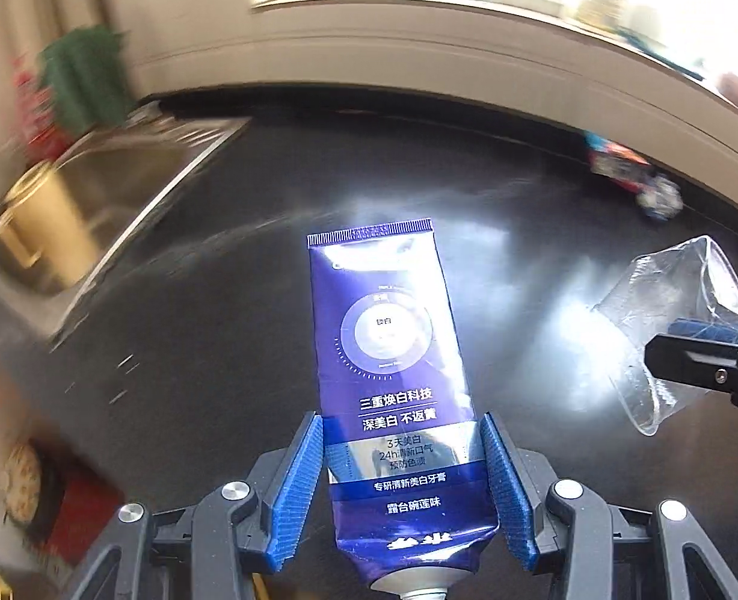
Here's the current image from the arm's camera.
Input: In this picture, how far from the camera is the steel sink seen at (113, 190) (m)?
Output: about 0.415 m
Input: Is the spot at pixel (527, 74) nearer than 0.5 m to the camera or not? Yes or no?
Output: yes
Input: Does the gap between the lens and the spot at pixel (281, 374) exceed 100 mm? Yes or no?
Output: yes
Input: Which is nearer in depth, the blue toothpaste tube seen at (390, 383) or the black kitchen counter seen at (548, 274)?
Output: the blue toothpaste tube
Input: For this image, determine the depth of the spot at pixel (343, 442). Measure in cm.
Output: about 11.3 cm
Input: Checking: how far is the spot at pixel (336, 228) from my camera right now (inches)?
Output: about 13.0 in
